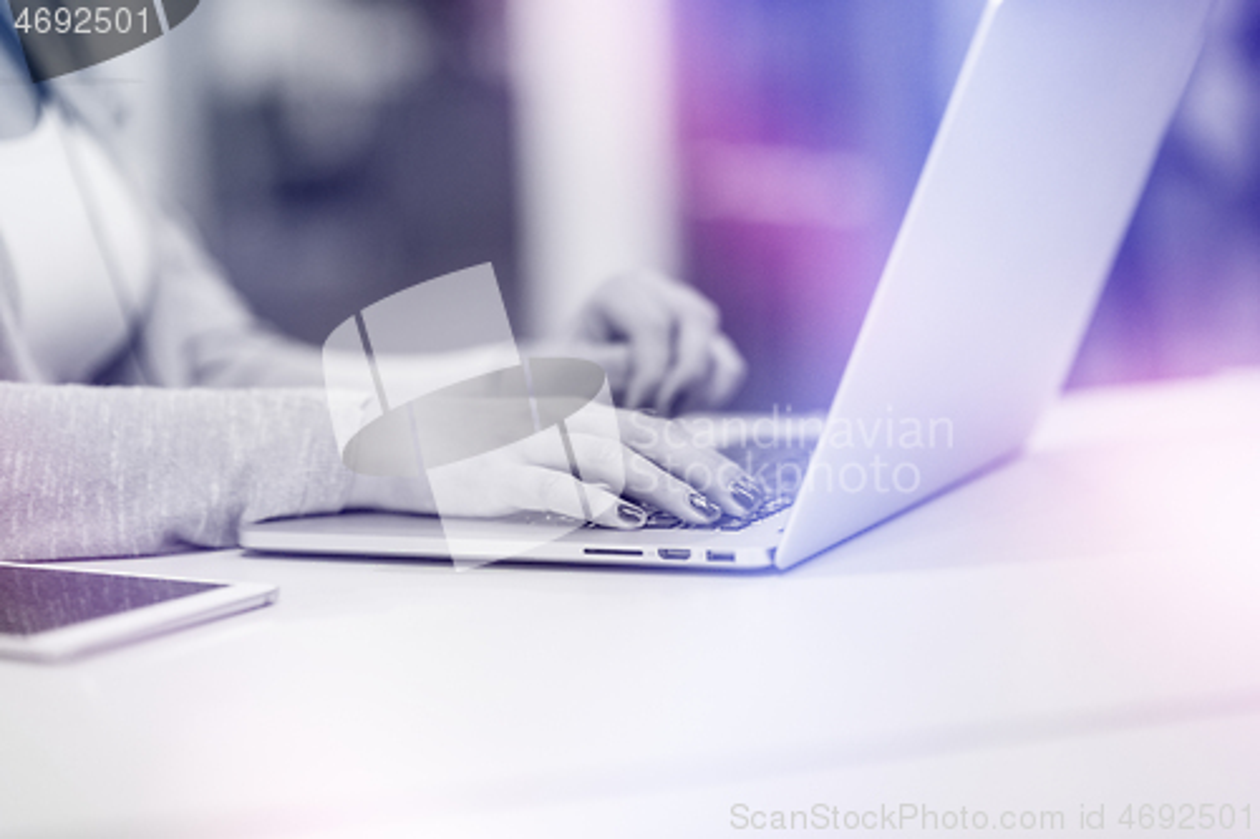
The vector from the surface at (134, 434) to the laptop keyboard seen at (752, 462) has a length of 24.1 cm.
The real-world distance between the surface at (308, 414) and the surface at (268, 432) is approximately 1.7 cm.
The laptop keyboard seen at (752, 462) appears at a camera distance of 46.6 cm.
